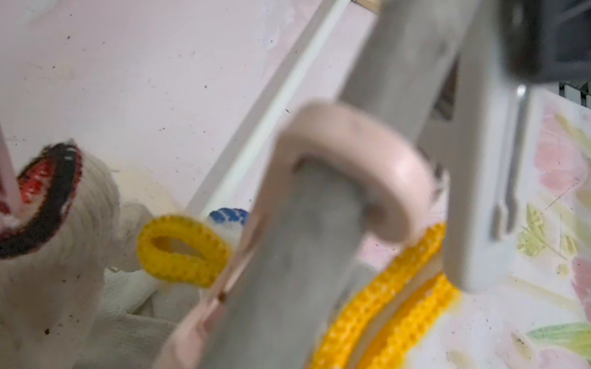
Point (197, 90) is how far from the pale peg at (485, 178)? Around 36.6cm
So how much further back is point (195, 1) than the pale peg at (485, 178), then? Around 38.7cm
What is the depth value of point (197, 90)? Around 40.9cm
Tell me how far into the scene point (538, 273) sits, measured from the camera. Around 40.2cm
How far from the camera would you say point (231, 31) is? Around 45.0cm
